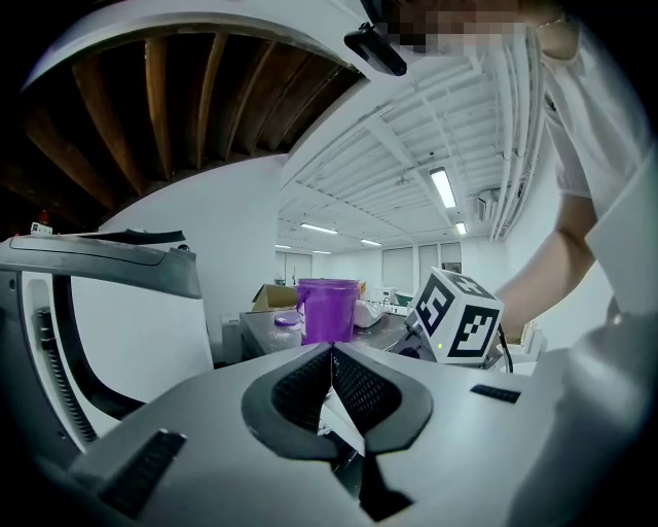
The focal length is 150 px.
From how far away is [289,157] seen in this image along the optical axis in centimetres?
163.5

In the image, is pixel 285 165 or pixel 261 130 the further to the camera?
pixel 285 165

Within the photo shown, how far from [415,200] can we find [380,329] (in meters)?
3.211

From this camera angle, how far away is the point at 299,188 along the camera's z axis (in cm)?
263.7

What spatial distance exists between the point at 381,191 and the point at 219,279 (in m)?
2.894

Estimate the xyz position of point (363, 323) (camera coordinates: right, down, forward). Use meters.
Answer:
(0.120, 0.209, 0.515)

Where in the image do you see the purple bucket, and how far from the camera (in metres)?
(330, 308), 0.339 metres

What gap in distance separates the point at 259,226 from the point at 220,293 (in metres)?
0.824

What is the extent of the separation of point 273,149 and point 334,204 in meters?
1.831

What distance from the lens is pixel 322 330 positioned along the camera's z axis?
0.342 metres

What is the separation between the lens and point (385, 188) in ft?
8.437

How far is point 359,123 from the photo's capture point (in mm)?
1103

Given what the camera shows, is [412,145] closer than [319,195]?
Yes

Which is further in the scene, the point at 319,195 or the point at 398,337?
the point at 319,195

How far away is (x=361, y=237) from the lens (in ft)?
14.908

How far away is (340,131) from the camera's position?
1228mm

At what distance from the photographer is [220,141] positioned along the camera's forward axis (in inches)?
37.12

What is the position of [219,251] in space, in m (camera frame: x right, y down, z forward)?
(-1.070, -0.122, 1.332)
